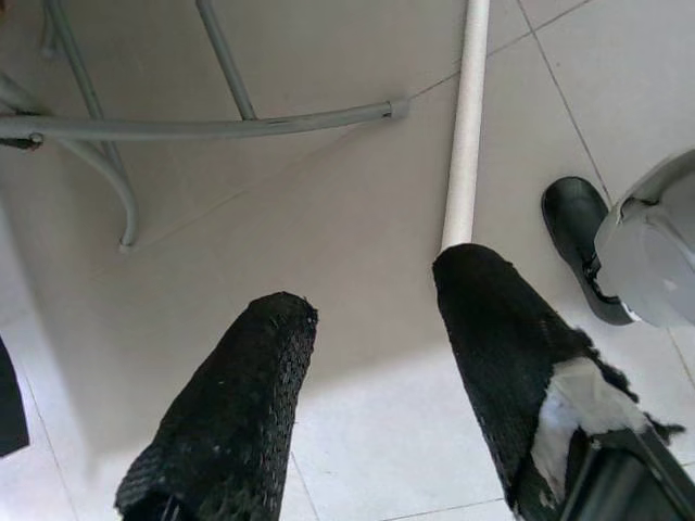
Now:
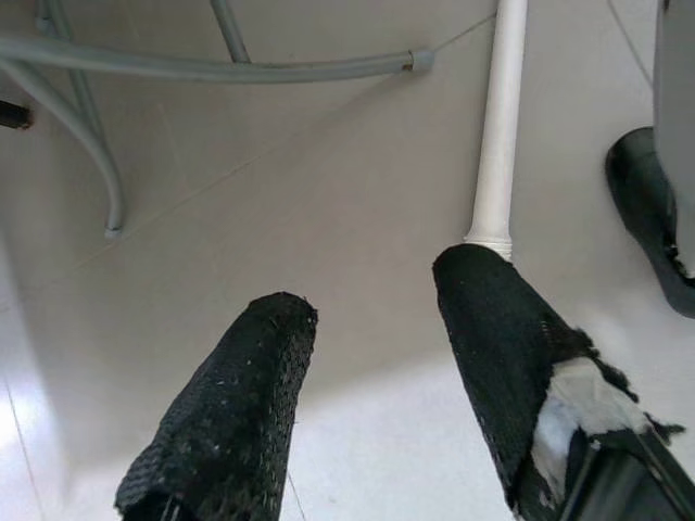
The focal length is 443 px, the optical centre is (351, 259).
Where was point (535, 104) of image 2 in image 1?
[491, 150]
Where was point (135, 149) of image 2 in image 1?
[143, 171]
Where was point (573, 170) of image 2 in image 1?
[521, 205]
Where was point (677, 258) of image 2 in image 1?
[594, 280]
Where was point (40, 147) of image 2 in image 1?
[52, 166]
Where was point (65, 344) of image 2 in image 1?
[83, 345]
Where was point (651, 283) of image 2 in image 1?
[579, 296]
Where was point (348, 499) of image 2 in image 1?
[341, 471]
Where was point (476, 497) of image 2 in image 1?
[445, 465]
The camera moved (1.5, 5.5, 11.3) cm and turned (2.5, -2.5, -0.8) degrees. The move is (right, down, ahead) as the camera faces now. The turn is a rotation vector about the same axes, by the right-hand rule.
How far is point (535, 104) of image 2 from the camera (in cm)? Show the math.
In image 1: (491, 150)
Lens distortion: small
Corrected for the turn = (491, 150) rotated by (-2.5, 2.5, 0.8) degrees = (512, 171)
Shift in y = 171 - 104 = 67 px
Pixels from centre = 171 - 259 = -88 px
Depth = (focal length × move down - pixels from centre × move ahead) / shift = (443 × 5.5 - (-88) × 11.3) / 67 = (2436.5 - (-994.4)) / 67 = 3430.9 / 67 = 51.2 cm
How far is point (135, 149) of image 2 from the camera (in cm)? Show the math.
In image 1: (143, 171)
Lens distortion: small
Corrected for the turn = (143, 171) rotated by (-2.5, 2.5, 0.8) degrees = (169, 190)
Shift in y = 190 - 149 = 41 px
Pixels from centre = 190 - 259 = -69 px
Depth = (focal length × move down - pixels from centre × move ahead) / shift = (443 × 5.5 - (-69) × 11.3) / 41 = (2436.5 - (-779.7)) / 41 = 3216.2 / 41 = 78.4 cm
